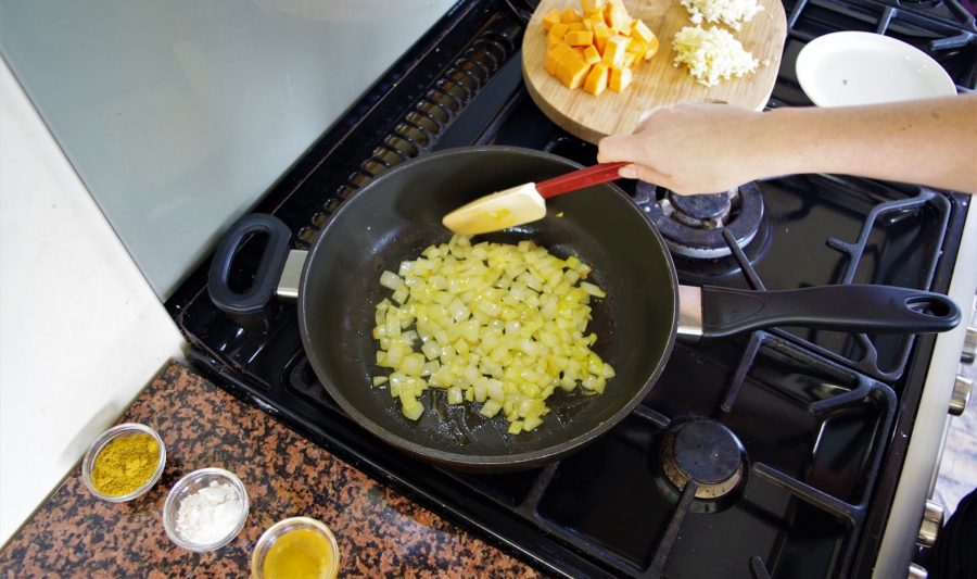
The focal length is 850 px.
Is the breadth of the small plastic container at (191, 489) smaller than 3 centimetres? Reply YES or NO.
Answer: NO.
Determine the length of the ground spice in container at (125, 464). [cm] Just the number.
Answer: 5.2
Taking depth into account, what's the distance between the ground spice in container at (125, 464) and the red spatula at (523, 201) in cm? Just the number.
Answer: 33.8
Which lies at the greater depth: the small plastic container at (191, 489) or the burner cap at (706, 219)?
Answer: burner cap
